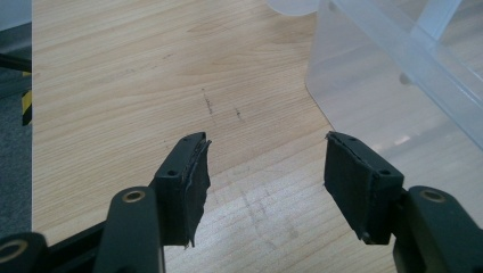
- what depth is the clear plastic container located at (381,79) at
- 13.1 cm
